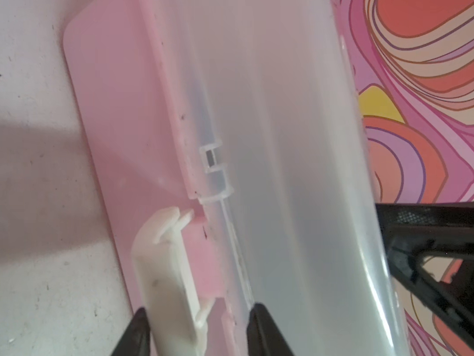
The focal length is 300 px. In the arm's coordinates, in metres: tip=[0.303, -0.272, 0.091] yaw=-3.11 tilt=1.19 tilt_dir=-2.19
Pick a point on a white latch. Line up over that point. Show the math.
White latch: pixel (169, 276)
Where the gripper would land: (46, 314)
Offset right in the image: about -0.015 m (measured parallel to the ground, though from here the point appears right of the landing spot)
Offset up in the image: about 0.014 m
Image right, in the arm's axes = (cos(yaw), sin(yaw)) = (cos(-3.11), sin(-3.11)) = (-1.000, -0.032)
Image up, in the arm's axes = (-sin(yaw), cos(yaw)) = (0.032, -1.000)
Move = offset right * image right + offset up * image up = -0.015 * (-1.000, -0.032) + 0.014 * (0.032, -1.000) = (0.015, -0.014) m
New position = tip + move = (0.303, -0.272) + (0.015, -0.014) = (0.318, -0.286) m
Length of the move = sqrt(0.015^2 + (-0.014)^2) = 0.021 m
Lined up before moving (within 0.02 m)? 0.021 >= 0.02, so no
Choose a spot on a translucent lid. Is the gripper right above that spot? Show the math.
Translucent lid: pixel (267, 124)
Where the gripper would land: (46, 314)
Offset right in the image: about 0.013 m
Offset up in the image: about 0.065 m
Image right, in the arm's axes = (cos(yaw), sin(yaw)) = (cos(-3.11), sin(-3.11)) = (-1.000, -0.032)
Image up, in the arm's axes = (-sin(yaw), cos(yaw)) = (0.032, -1.000)
Move = offset right * image right + offset up * image up = 0.013 * (-1.000, -0.032) + 0.065 * (0.032, -1.000) = (-0.011, -0.065) m
New position = tip + move = (0.303, -0.272) + (-0.011, -0.065) = (0.292, -0.337) m
Length of the move = sqrt((-0.011)^2 + (-0.065)^2) = 0.066 m
Lined up (within 0.02 m)? 0.066 >= 0.02, so no
